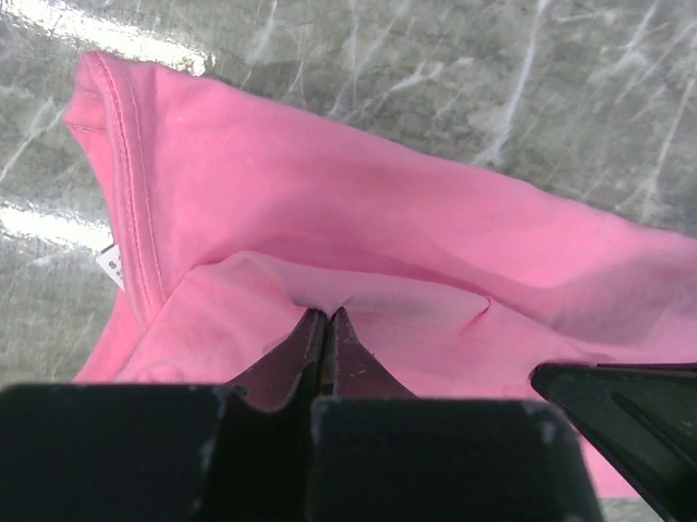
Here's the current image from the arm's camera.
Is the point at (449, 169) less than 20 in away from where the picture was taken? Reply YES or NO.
YES.
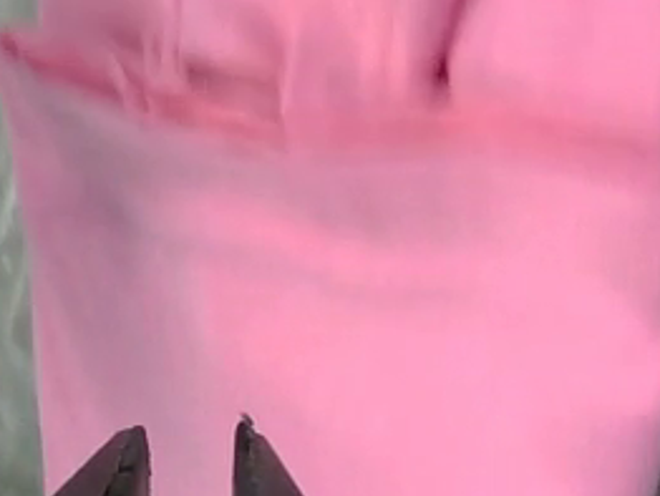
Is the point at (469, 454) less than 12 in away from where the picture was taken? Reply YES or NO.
YES.
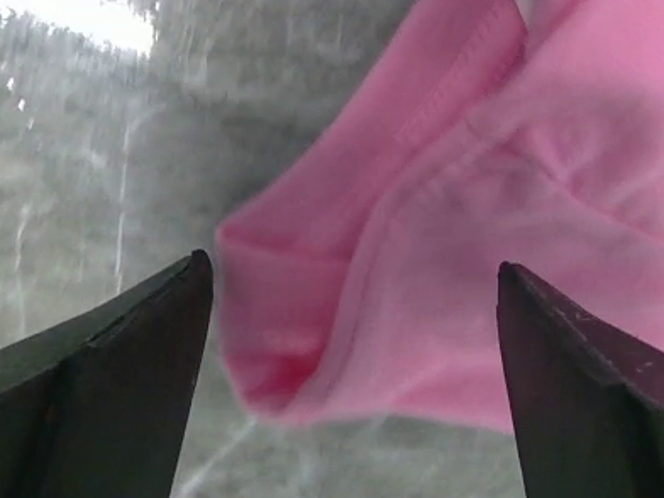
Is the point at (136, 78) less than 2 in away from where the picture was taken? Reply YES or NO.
NO.
